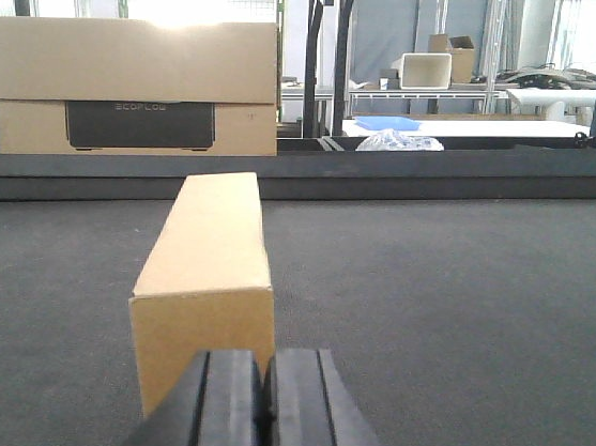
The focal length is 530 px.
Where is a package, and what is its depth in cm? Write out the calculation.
Location: (203, 289)
Opposite edges: (129, 300), (269, 282)
Span in pixels = √((269 − 129)² + (300 − 282)²) = 141 px
True span ≈ 5.2 cm
Distance from the camera = focal length × true span / span in pixels = 530 × 5.2 / 141 = 19.5 cm
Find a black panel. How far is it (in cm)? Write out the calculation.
Location: (132, 107)
Opposite edges: (66, 125), (212, 125)
Span in pixels = 212 − 66 = 146 px
True span ≈ 24.4 cm
Distance from the camera = focal length × true span / span in pixels = 530 × 24.4 / 146 = 88.6 cm
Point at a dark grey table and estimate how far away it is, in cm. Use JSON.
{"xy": [458, 322], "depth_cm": 50.6}
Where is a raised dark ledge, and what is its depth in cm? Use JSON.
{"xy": [436, 175], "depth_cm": 93.8}
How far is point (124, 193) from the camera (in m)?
0.91
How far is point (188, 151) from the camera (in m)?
0.93
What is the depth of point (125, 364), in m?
0.42
